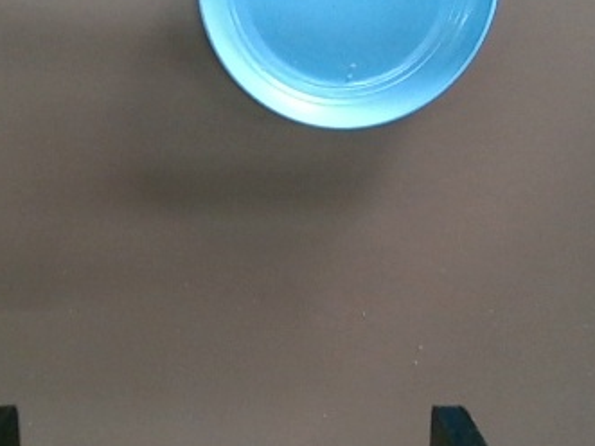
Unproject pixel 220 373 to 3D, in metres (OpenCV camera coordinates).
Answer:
(-0.066, 0.125, 0.598)

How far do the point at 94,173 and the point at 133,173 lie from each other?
29 millimetres

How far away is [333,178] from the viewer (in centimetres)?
53.0

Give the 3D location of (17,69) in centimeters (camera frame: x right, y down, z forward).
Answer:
(-19.6, -10.7, 47.2)

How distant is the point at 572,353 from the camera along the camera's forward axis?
0.622m

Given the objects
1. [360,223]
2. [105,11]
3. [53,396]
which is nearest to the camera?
[105,11]

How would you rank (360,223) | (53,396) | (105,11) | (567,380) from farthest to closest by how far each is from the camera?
(567,380), (53,396), (360,223), (105,11)

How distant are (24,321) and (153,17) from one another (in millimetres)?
268

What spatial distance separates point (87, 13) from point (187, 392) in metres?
0.325

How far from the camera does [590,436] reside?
66.4 cm

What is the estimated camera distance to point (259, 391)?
0.610m

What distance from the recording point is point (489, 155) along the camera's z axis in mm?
534

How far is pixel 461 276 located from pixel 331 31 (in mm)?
230

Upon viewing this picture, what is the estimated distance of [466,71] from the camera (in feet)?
1.650

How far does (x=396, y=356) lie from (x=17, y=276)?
0.317 m

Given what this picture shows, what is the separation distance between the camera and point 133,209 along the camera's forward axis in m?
0.526

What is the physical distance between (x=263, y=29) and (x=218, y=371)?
29.0 centimetres

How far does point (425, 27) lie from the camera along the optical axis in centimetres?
47.7

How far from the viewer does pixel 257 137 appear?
51.0 cm

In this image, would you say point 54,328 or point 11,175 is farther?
point 54,328

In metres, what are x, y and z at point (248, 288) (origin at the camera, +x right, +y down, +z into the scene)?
(-0.039, 0.052, 0.566)

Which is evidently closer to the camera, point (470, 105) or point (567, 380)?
point (470, 105)

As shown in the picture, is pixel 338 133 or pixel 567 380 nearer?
pixel 338 133
